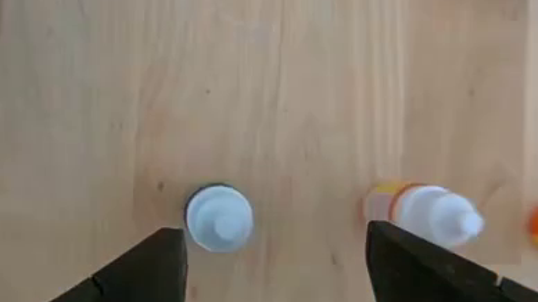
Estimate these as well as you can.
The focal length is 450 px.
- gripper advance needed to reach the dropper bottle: 0.9 in
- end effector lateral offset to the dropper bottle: 0.6 in to the left
